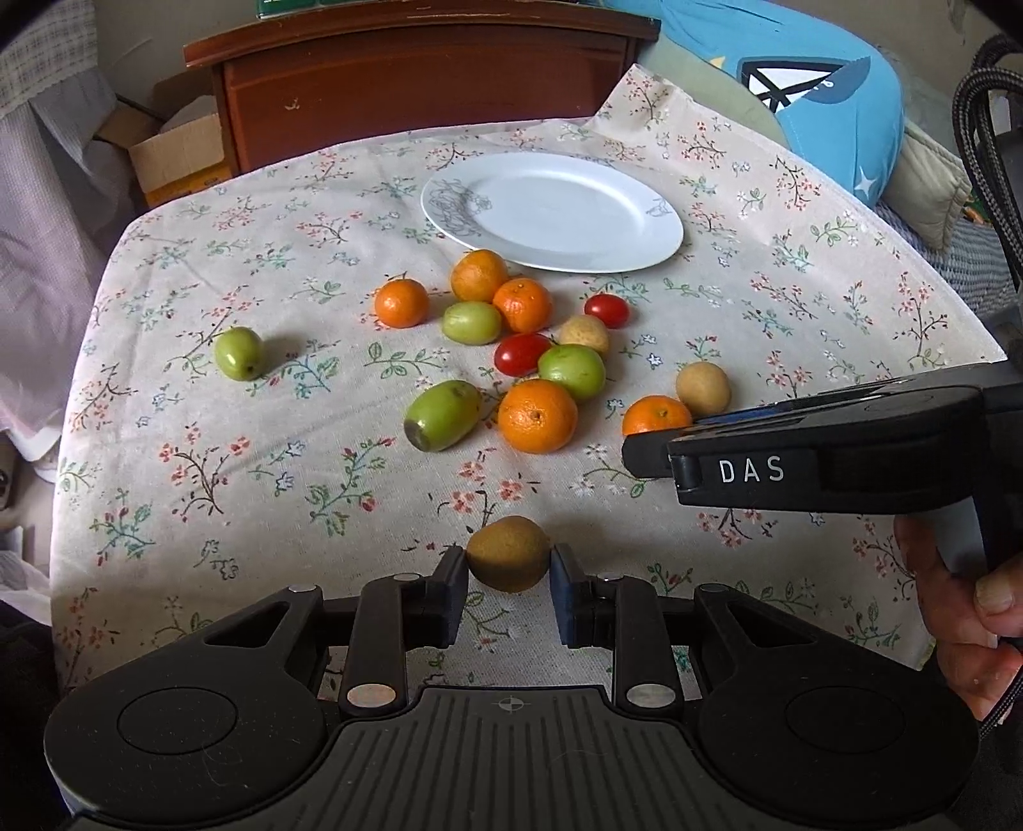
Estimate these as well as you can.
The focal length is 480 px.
Q: Relative to the camera, what is the 3D location of the brown kiwi? Give three values in cm along the axes x right, y up, z backward.
A: (-0.1, -3.4, -14.2)
